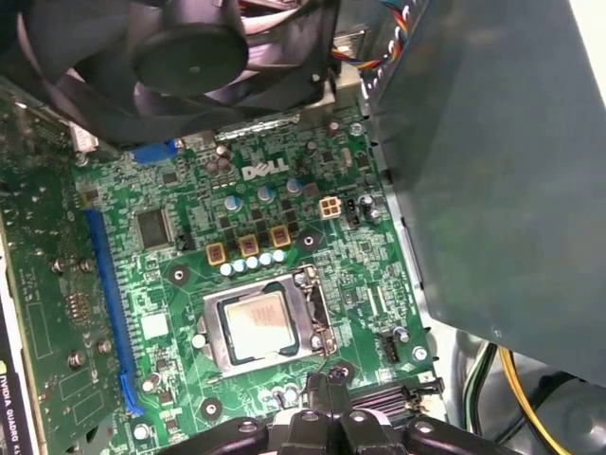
How distant is the cpu located at (258, 323) from the green motherboard located at (171, 285) in cm?
About 5.3 centimeters.
What's the distance from my viewpoint to the black fan located at (190, 48) in cm?
11.0 centimeters.
What distance is the cpu located at (258, 323) from the camera at in cm?
20.1 centimeters or so.
Which has the larger depth value, pixel (319, 91) or the green motherboard located at (171, 285)?
The green motherboard located at (171, 285) is the more distant one.
How far does the metal-framed socket located at (311, 318) lie from the point of view of this shot in cm?
Roughly 20.7 centimeters.
What is the direct line distance between pixel (519, 87) and the black fan located at (190, 48) in cm?
It's about 9.2 centimeters.
